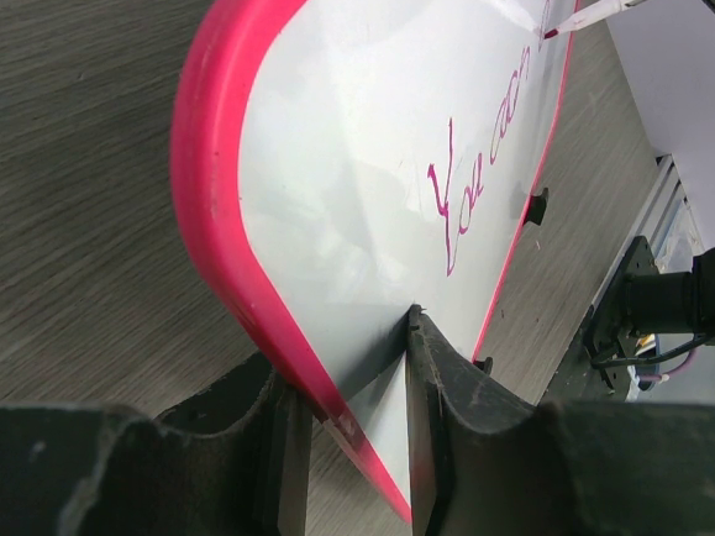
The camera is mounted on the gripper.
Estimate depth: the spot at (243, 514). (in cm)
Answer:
About 6.1 centimeters
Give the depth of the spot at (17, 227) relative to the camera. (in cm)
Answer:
About 18.5 centimeters
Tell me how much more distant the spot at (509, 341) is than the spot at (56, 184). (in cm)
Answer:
About 18.5 centimeters
